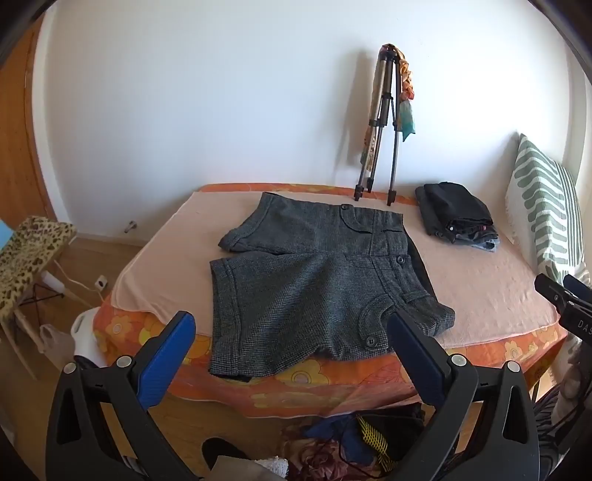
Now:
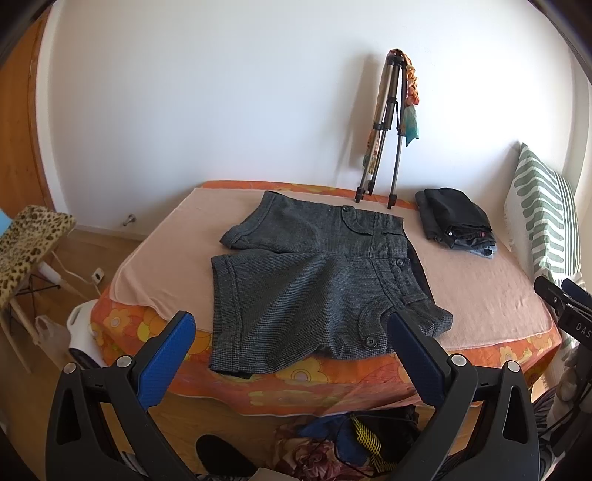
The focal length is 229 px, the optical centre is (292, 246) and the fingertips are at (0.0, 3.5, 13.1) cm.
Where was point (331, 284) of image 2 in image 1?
[330, 284]
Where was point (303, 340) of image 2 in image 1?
[302, 341]
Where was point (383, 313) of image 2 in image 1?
[383, 312]
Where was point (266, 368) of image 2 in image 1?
[265, 371]
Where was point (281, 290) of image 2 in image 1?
[279, 292]
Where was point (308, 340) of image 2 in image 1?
[307, 341]
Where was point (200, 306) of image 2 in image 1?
[200, 310]
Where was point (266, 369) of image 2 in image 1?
[265, 372]
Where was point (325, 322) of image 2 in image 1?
[324, 323]
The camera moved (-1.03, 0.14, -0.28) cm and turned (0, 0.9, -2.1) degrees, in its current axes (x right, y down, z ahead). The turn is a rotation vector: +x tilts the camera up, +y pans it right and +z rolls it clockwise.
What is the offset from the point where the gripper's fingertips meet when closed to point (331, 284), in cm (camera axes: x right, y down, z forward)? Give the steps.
Match in image 1: (330, 284)
Lens distortion: small
With the camera's turn undone = (330, 284) rotated by (0, -0.9, 2.1) degrees = (325, 285)
Parallax in x = 325 - 331 = -6 px, too small to triangulate
Estimated depth ~ 36.2 cm
Right of the camera ~ 6.4 cm
Down from the camera ~ 6.2 cm
Offset = (right, down, depth) - fingertips = (6.4, 6.2, 36.2) - (0.0, 3.5, 13.1) = (6.4, 2.7, 23.1) cm
Would closing now pinch that exact spot? no
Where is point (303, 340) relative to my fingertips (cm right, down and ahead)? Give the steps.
Match in image 1: (302, 341)
Lens distortion: small
With the camera's turn undone = (302, 341) rotated by (0, -0.9, 2.1) degrees = (295, 341)
Parallax in x = 295 - 303 = -8 px, too small to triangulate
Estimated depth ~ 27.5 cm
Right of the camera ~ 1.4 cm
Down from the camera ~ 12.0 cm
Offset = (right, down, depth) - fingertips = (1.4, 12.0, 27.5) - (0.0, 3.5, 13.1) = (1.4, 8.5, 14.4) cm
Would closing now pinch that exact spot? no
